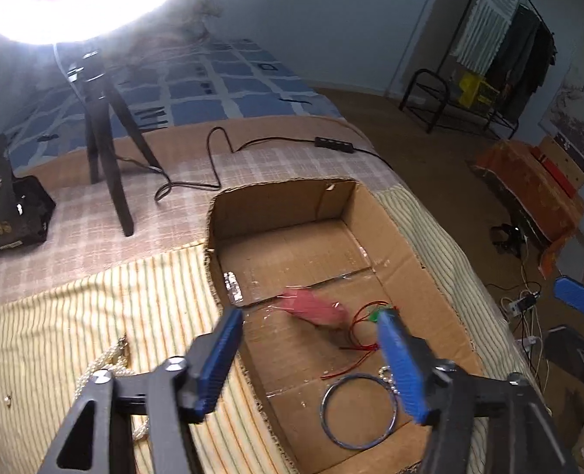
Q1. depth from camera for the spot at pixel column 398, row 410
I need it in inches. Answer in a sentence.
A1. The distance between the lens and the spot at pixel column 398, row 410 is 7.4 in.

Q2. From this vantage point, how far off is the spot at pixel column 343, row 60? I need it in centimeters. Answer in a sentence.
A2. Looking through the camera, the spot at pixel column 343, row 60 is about 149.4 cm away.

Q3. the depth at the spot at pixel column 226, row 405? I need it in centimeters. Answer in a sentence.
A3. Relative to the camera, the spot at pixel column 226, row 405 sits at a depth of 17.7 cm.

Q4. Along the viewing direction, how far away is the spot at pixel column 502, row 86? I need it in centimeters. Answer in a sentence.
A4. Along the camera's viewing axis, the spot at pixel column 502, row 86 is 141.8 cm out.

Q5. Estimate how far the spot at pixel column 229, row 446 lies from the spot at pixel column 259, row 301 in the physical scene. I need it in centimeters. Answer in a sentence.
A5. The real-world distance between the spot at pixel column 259, row 301 and the spot at pixel column 229, row 446 is approximately 13.3 cm.

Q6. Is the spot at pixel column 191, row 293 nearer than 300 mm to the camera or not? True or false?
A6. true

